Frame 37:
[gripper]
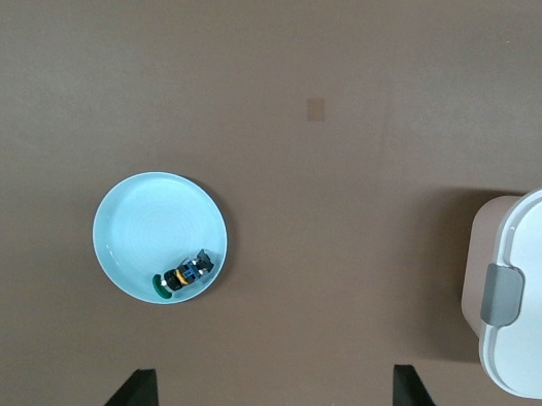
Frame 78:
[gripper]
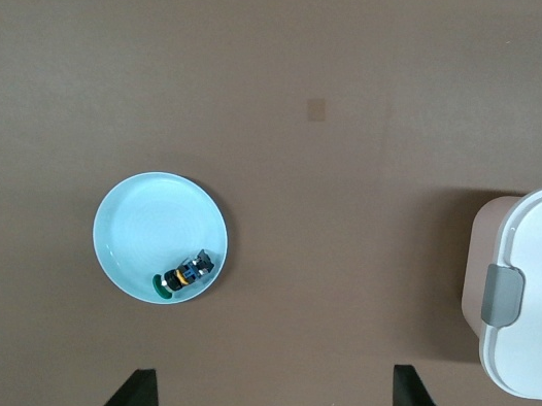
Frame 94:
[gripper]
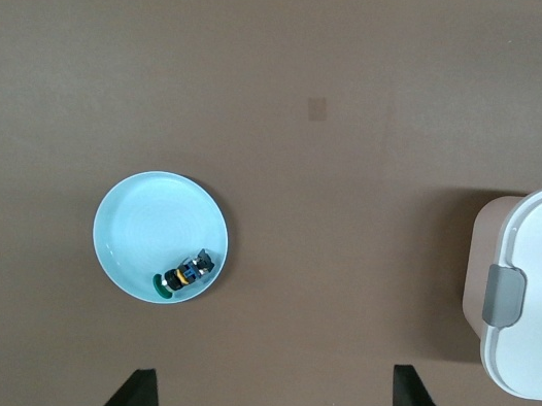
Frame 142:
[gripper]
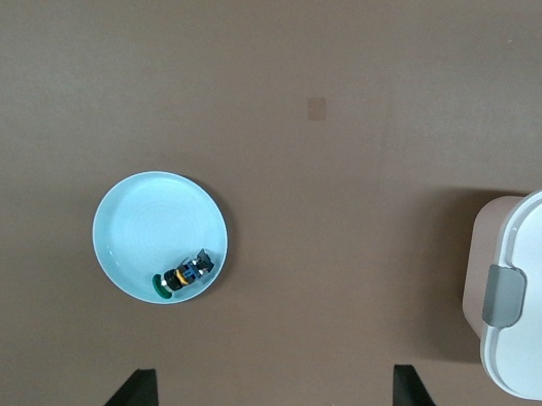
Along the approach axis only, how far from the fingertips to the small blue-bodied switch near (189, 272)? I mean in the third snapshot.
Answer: about 0.363 meters
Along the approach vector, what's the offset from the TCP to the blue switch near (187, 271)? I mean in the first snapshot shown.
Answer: about 0.365 meters
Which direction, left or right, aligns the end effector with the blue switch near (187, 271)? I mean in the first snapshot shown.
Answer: left
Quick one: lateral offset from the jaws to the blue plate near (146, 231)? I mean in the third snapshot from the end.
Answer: left by 0.209 meters
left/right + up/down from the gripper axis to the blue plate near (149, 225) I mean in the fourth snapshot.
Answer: left by 0.203 meters, up by 0.026 meters
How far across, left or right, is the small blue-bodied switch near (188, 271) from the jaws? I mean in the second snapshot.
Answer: left by 0.143 meters
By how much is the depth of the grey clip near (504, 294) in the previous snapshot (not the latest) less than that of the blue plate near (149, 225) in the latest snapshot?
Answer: 0.140 meters
